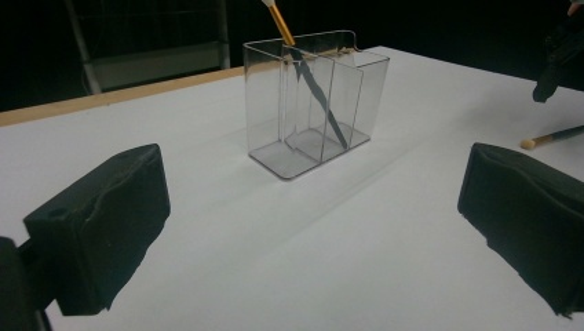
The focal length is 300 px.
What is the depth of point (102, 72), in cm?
157.8
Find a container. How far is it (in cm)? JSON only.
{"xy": [313, 104], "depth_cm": 24.6}
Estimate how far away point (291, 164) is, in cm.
26.4
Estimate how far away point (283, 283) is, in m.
0.18
